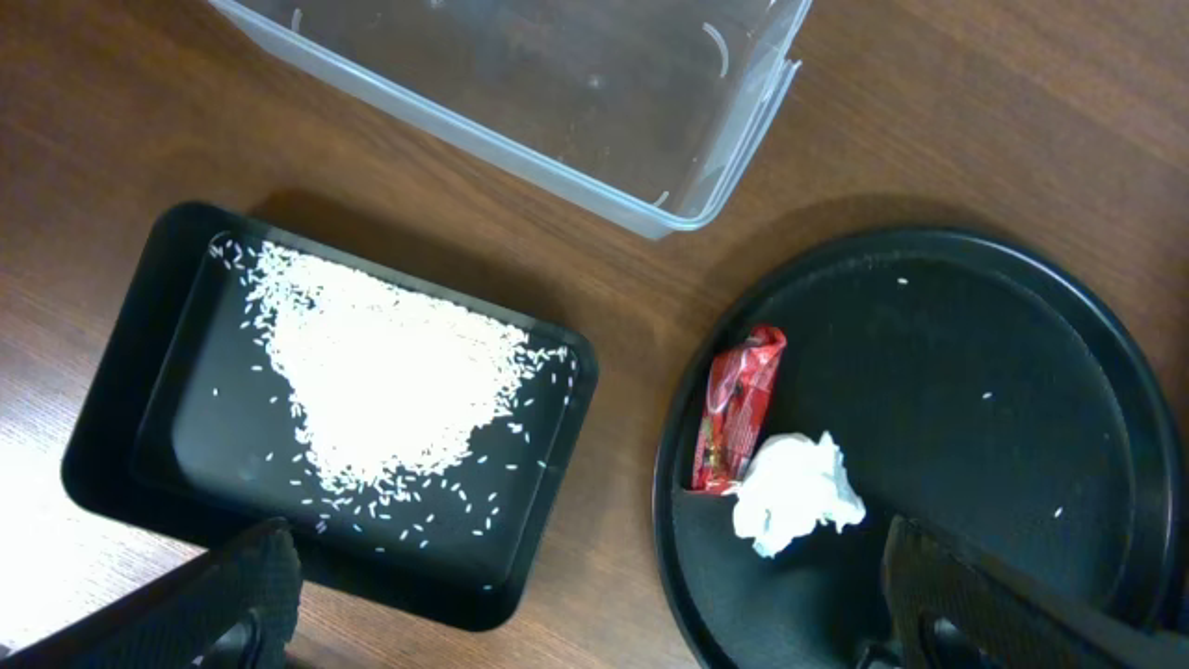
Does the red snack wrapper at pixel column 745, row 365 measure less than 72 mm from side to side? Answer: yes
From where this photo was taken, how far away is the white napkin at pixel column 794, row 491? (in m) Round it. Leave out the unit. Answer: 0.37
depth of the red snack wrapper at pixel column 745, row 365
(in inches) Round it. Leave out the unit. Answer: 15
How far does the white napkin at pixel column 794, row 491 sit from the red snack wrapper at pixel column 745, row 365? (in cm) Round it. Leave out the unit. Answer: 8
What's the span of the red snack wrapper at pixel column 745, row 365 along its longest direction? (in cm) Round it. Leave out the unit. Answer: 11
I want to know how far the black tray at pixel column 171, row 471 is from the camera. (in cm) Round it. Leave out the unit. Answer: 37
